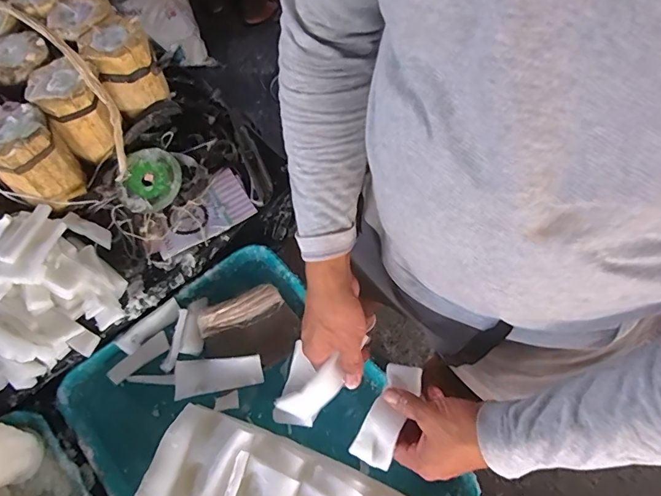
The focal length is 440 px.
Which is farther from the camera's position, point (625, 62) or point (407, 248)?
point (407, 248)

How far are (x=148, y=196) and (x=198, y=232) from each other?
84 millimetres

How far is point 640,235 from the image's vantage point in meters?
0.257

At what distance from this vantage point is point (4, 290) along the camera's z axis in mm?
507

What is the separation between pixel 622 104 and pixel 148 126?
0.591 meters

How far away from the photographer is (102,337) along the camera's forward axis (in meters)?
0.544

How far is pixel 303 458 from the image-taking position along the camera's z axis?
49.6 cm

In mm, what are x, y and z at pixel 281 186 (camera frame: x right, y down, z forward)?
(-77, -93, 666)

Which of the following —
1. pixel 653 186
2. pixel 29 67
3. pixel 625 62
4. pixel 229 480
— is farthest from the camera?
pixel 29 67

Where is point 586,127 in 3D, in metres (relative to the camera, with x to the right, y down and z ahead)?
(0.118, -0.056, 0.219)

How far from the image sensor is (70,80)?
1.782 ft

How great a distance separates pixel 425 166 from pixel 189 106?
1.848ft

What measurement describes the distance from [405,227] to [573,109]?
14.6 centimetres

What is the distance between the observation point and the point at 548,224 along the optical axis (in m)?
0.257

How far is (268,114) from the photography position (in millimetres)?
1629

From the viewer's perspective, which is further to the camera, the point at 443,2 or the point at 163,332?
the point at 163,332

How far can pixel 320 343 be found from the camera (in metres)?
0.462

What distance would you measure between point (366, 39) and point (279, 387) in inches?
16.27

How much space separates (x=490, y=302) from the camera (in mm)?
339

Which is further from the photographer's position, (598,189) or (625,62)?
(598,189)

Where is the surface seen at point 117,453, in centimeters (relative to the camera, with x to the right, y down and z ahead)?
(-26.4, 25.3, 51.6)

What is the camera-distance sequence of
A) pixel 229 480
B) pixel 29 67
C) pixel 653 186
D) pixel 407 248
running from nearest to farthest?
pixel 653 186 → pixel 407 248 → pixel 229 480 → pixel 29 67

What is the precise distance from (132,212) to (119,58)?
0.667 feet
